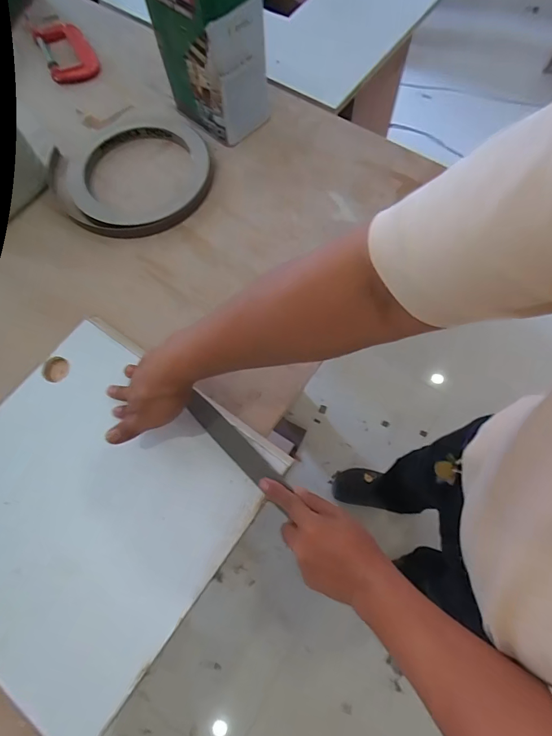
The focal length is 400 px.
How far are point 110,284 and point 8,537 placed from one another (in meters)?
0.351

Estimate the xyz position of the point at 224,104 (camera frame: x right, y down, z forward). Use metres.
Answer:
(-0.081, -0.415, 0.632)

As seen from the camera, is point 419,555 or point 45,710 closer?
point 45,710

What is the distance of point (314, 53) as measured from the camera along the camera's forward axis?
1.357 m

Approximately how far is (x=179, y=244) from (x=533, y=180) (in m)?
0.523

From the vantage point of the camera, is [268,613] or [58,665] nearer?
[58,665]

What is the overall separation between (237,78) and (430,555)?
1061 millimetres

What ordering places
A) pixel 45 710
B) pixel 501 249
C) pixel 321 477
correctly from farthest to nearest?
pixel 321 477 → pixel 45 710 → pixel 501 249

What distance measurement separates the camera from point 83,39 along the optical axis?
0.821 m

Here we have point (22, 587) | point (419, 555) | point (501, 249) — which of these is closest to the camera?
point (501, 249)

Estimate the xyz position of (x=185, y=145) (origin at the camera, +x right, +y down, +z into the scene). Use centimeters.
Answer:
(-15.6, -38.2, 69.0)

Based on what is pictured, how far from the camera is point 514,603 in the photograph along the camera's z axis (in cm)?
28.4

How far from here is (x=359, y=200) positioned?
25.27 inches

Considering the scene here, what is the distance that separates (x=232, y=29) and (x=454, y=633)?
0.739 m

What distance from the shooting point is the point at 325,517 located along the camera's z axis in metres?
0.417

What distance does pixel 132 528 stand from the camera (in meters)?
0.468

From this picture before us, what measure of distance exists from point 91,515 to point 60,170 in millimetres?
563

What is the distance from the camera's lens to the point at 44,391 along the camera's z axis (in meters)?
0.534

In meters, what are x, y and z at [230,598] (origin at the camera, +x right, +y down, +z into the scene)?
(-0.125, 0.626, 1.092)

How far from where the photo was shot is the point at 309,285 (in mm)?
269

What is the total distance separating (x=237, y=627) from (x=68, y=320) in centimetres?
92.8

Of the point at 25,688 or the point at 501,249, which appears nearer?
the point at 501,249

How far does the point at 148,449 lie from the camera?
1.620 ft
